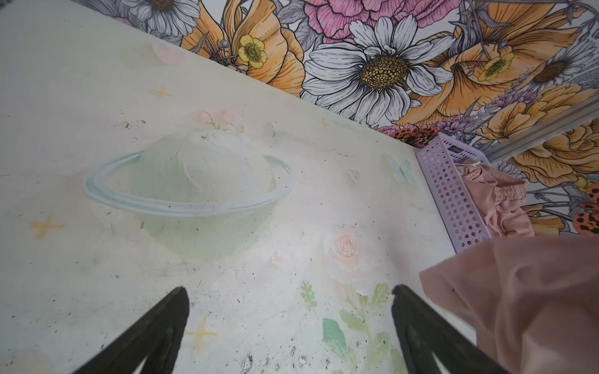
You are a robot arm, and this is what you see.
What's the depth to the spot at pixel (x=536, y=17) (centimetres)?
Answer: roughly 39.7 centimetres
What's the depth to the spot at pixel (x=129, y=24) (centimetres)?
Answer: roughly 38.0 centimetres
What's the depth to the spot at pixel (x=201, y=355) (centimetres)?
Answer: roughly 21.8 centimetres
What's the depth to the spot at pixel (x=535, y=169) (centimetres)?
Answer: roughly 64.3 centimetres
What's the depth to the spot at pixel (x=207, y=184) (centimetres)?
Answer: roughly 30.3 centimetres
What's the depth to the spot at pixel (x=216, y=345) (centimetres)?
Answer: roughly 22.7 centimetres
